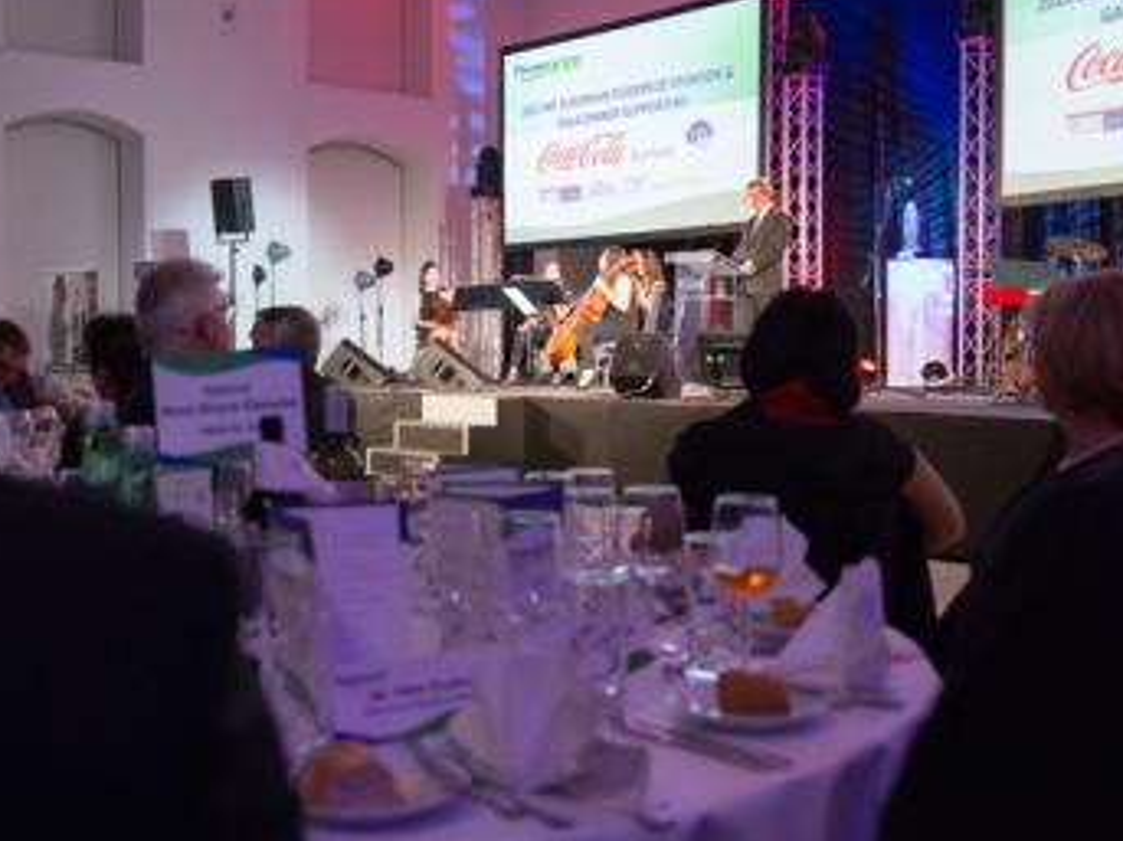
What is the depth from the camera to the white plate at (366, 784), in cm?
128.0
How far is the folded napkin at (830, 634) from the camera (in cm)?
174.1
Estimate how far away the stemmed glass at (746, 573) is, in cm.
178.9
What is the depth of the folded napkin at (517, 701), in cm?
134.9
